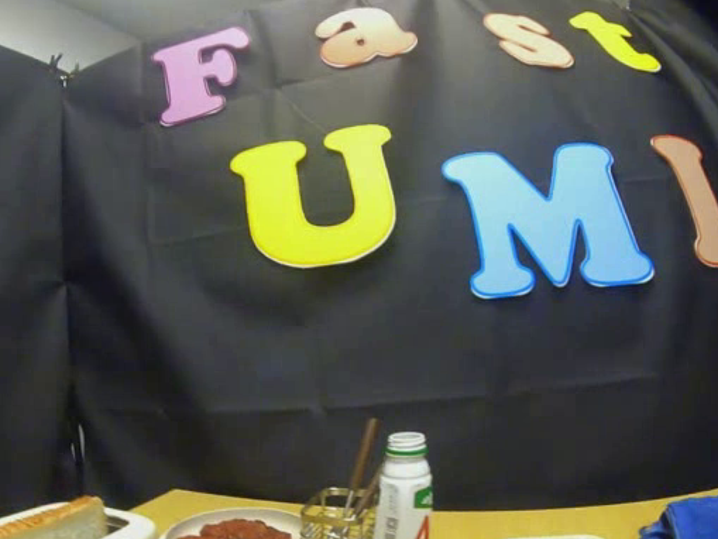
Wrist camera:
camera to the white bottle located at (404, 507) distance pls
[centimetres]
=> 15.8 cm
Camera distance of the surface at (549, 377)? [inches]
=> 11.8 in
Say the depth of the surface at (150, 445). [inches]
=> 13.2 in
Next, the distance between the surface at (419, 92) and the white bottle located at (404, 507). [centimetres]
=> 35.0 cm
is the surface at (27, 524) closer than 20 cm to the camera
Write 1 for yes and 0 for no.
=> 1
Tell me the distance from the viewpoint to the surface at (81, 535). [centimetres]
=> 8.9 cm
